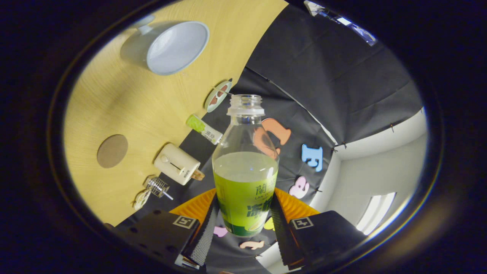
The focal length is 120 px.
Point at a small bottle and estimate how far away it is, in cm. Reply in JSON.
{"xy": [245, 156], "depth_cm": 9.5}
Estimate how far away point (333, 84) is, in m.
0.712
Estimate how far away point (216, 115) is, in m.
0.768
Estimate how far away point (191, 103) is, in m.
0.528
